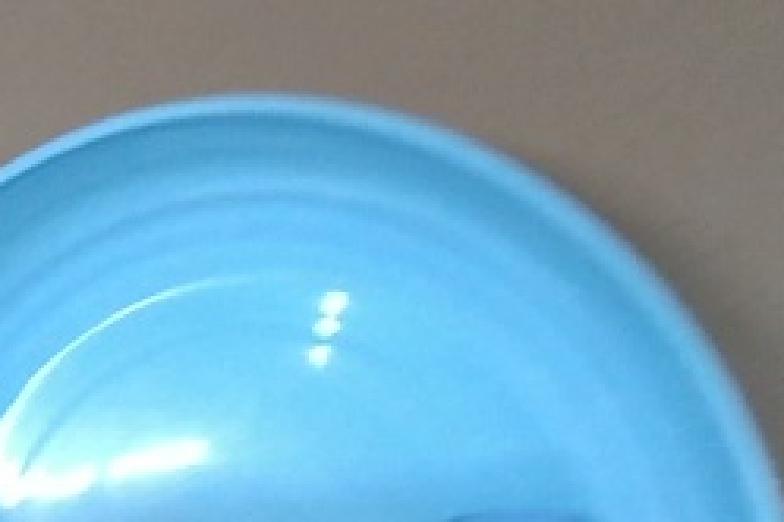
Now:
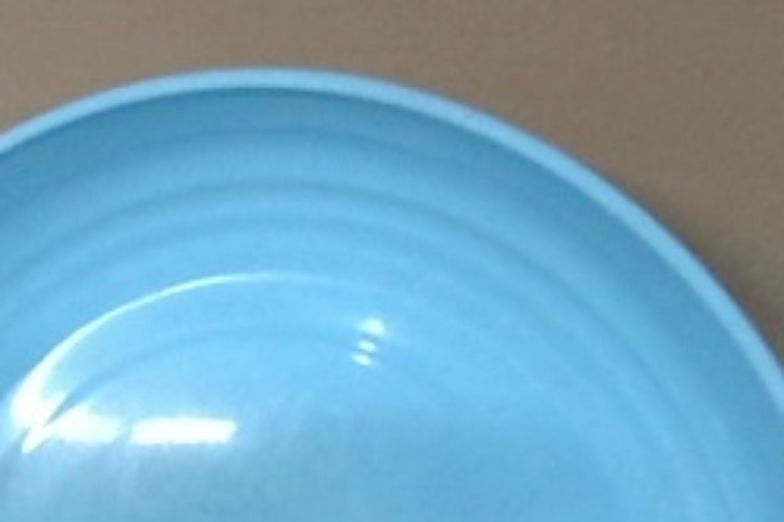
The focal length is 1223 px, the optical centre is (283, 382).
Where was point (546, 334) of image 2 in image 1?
[455, 287]
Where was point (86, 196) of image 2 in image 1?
[34, 243]
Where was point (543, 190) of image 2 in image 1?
[427, 161]
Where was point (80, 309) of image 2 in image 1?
[46, 345]
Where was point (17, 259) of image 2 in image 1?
out of view
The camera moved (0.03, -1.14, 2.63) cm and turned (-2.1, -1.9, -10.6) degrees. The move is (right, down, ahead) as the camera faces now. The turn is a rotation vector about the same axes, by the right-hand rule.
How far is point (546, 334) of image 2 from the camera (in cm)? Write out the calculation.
Same point in image 1: (455, 287)
Lens distortion: small
Corrected for the turn = (455, 287) rotated by (2.1, 1.9, 10.6) degrees = (516, 279)
Disparity in y = 279 - 334 = -55 px
Pixels from centre = 279 - 382 = -103 px
Depth = (focal length * move down - pixels from centre * move ahead) / disparity = (1223 * (-1.14) - (-103) * 2.63) / (-55) = (-1394.22 - (-270.89)) / (-55) = -1123.33 / (-55) = 20.4 cm
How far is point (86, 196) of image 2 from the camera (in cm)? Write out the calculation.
Same point in image 1: (34, 243)
Lens distortion: small
Corrected for the turn = (34, 243) rotated by (2.1, 1.9, 10.6) degrees = (108, 159)
Disparity in y = 159 - 196 = -37 px
Pixels from centre = 159 - 382 = -223 px
Depth = (focal length * move down - pixels from centre * move ahead) / disparity = (1223 * (-1.14) - (-223) * 2.63) / (-37) = (-1394.22 - (-586.49)) / (-37) = -807.73 / (-37) = 21.8 cm
